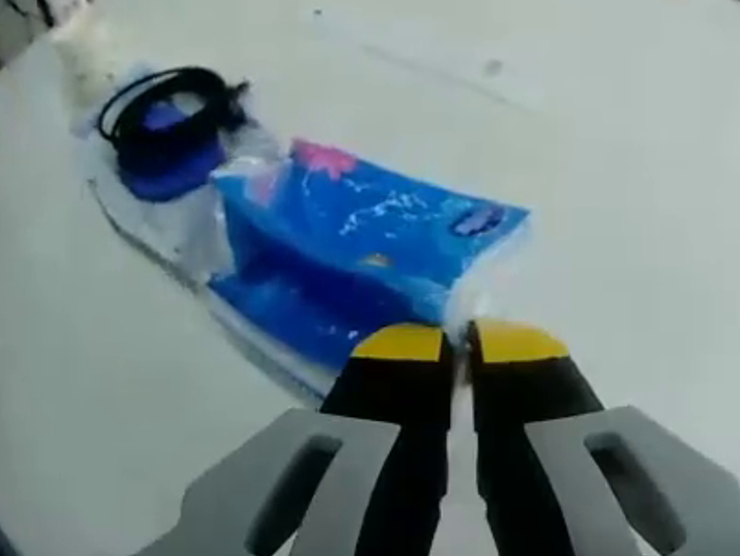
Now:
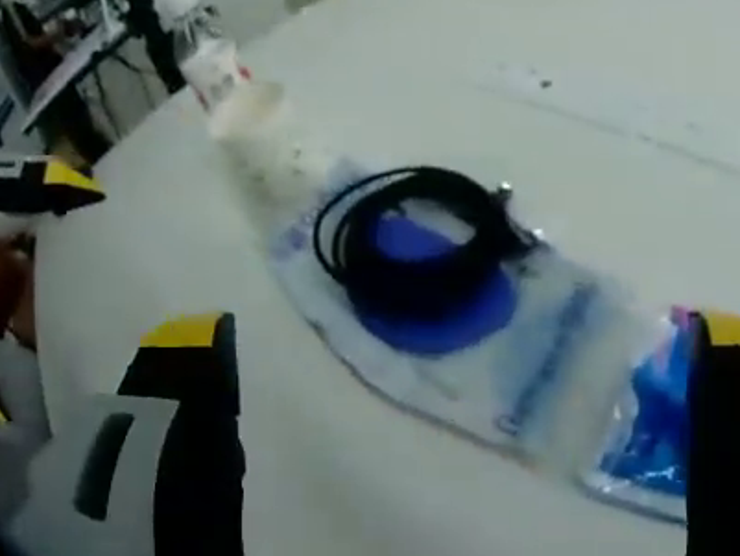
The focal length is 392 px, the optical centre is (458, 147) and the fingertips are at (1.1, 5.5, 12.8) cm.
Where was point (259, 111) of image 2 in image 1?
[87, 27]
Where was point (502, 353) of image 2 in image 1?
[198, 200]
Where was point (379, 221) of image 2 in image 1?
[150, 108]
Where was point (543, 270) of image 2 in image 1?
[246, 141]
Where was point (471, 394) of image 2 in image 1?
[170, 229]
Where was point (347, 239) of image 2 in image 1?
[123, 117]
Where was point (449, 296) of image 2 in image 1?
[174, 156]
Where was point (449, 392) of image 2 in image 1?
[158, 227]
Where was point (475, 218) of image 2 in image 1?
[208, 100]
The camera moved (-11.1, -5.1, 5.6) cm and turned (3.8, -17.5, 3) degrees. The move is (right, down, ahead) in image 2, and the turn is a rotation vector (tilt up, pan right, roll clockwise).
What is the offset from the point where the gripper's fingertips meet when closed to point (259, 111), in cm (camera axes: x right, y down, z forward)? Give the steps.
Same point in image 1: (87, 27)
Lens distortion: too large to triangulate
Depth by eye: about 26.4 cm
Right of the camera: about -14.8 cm
Down from the camera: about -2.7 cm
Offset = (right, down, depth) - fingertips = (-14.8, -2.7, 26.4) - (1.1, 5.5, 12.8) = (-15.9, -8.2, 13.6) cm
Between the fingers? no
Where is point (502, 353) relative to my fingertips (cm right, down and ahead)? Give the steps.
Same point in image 1: (198, 200)
Lens distortion: too large to triangulate
Depth by eye: about 17.9 cm
Right of the camera: about 2.3 cm
Down from the camera: about 10.5 cm
Offset = (right, down, depth) - fingertips = (2.3, 10.5, 17.9) - (1.1, 5.5, 12.8) = (1.2, 5.0, 5.1) cm
Between the fingers? no
